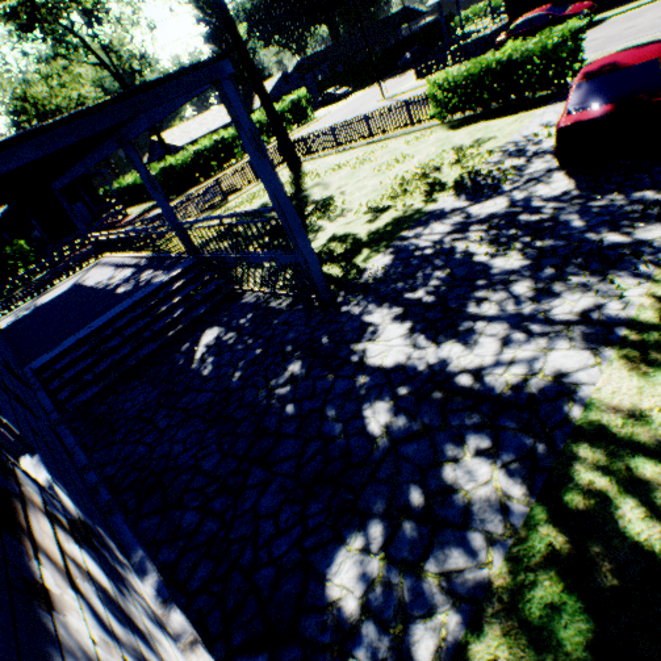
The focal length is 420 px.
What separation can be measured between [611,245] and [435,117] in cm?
1345

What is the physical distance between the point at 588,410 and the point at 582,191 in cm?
546

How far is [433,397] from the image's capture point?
17.0ft

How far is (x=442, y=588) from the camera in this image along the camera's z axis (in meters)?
3.44

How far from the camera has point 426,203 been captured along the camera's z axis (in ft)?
35.3

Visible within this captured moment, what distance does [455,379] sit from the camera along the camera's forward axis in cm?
528

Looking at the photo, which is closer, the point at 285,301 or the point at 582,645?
the point at 582,645

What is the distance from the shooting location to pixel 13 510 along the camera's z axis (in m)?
2.14

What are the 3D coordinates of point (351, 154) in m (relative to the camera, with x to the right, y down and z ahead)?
(1.00, -8.57, 20.37)

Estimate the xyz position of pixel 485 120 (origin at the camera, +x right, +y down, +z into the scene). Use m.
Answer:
(5.56, -7.58, 15.19)

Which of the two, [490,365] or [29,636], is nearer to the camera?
[29,636]

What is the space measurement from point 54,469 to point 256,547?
211 centimetres

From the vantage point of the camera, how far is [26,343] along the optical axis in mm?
11520

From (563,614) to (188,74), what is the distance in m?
7.35

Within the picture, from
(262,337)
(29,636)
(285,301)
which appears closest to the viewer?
(29,636)

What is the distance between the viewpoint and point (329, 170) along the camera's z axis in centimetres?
1923

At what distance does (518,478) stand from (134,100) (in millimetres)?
6409

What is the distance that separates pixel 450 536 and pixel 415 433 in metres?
1.27

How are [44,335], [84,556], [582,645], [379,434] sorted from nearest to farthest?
1. [84,556]
2. [582,645]
3. [379,434]
4. [44,335]

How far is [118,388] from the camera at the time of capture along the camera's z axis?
9.12 meters

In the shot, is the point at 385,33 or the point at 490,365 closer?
the point at 490,365

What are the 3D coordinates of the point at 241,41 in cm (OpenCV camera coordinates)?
(-435, -1403, 2016)

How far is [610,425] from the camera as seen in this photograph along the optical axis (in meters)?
4.00
